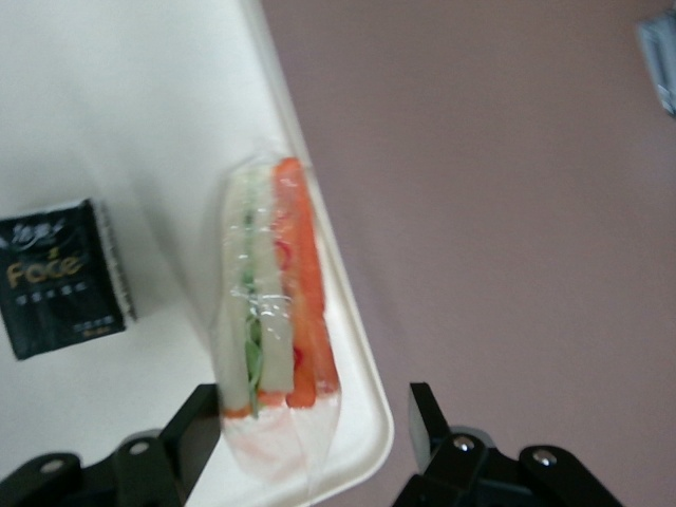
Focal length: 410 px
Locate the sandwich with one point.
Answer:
(271, 318)
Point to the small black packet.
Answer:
(62, 276)
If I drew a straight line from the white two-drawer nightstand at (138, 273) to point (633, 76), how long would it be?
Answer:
I can't answer that: there isn't a white two-drawer nightstand in the photo.
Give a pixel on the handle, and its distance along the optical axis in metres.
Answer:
The camera can't see the handle from here.
